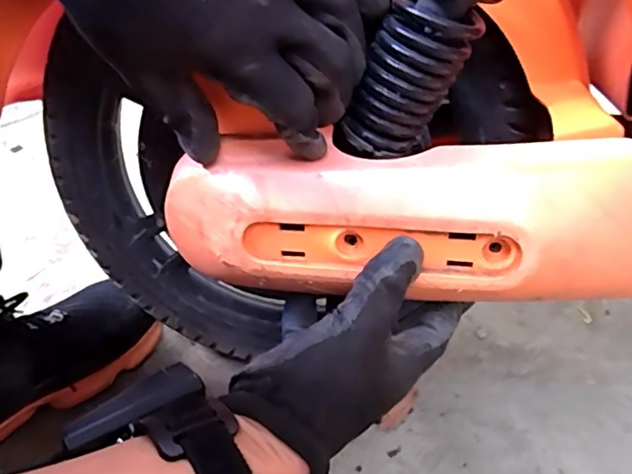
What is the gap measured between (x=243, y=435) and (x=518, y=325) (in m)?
0.410

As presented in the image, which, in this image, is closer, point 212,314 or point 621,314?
point 212,314

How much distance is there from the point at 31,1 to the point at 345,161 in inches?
9.13

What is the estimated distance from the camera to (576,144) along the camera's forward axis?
0.288 meters

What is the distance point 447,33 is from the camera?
25.9 cm

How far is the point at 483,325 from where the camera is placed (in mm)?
564

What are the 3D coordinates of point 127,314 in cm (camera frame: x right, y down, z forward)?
(-17.8, 7.3, 50.7)

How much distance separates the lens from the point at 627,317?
57.3cm

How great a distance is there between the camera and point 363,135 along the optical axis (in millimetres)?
297

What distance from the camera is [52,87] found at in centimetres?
39.7

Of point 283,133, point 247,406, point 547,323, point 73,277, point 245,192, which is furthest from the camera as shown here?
point 73,277

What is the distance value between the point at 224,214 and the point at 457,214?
0.130 metres

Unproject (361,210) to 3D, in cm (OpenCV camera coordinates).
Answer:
(2.5, -1.5, 28.8)

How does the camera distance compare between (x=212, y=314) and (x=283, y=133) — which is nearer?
(x=283, y=133)

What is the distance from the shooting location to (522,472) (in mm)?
439

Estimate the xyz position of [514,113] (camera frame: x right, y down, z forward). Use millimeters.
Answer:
(134, -84, 360)

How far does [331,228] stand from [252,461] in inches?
5.00

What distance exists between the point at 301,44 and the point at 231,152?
0.269 ft

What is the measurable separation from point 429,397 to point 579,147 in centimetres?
28.7

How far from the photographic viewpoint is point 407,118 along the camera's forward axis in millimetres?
284

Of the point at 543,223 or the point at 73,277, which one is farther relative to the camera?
the point at 73,277

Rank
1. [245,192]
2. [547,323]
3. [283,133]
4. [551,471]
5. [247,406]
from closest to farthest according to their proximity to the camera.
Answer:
[247,406] < [283,133] < [245,192] < [551,471] < [547,323]

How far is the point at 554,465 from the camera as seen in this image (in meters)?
0.442
